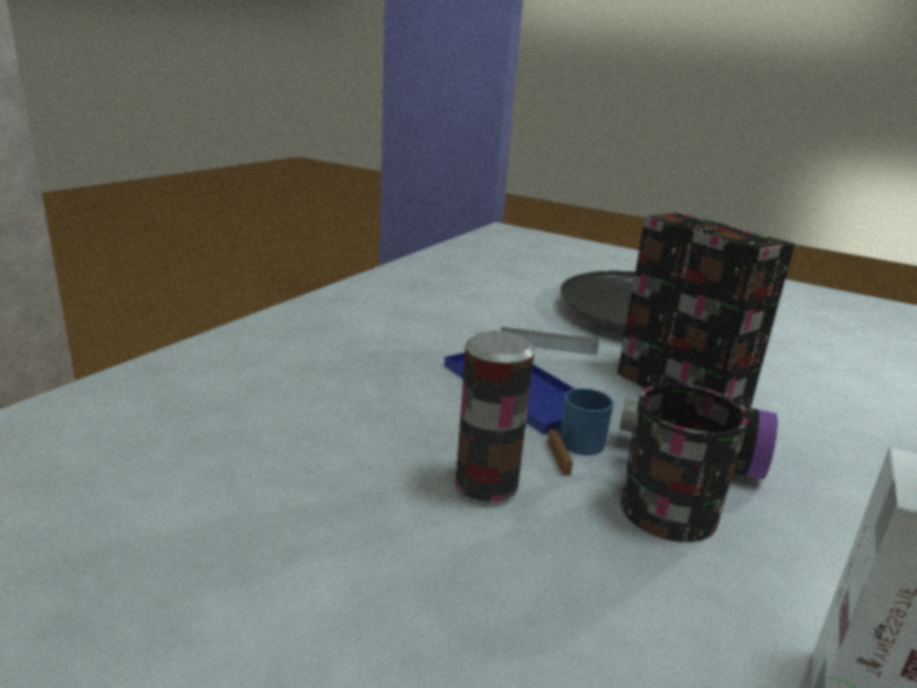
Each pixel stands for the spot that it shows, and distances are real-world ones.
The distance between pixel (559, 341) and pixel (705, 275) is 22 centimetres.
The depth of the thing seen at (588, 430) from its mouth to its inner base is 4 centimetres.
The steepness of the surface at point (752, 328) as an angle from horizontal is 90°.
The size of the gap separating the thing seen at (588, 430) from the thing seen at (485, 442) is 7 centimetres.
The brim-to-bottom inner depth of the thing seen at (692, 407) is 9 centimetres.
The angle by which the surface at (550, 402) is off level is 0°.
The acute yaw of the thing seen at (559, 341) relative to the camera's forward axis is 82°.
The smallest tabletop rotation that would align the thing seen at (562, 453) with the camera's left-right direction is 82°.
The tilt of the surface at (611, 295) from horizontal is 1°.
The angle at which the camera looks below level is 24°.
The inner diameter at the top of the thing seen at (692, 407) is 7 centimetres.
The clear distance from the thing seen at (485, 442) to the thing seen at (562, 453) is 4 centimetres.
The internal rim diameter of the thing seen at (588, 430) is 4 centimetres.
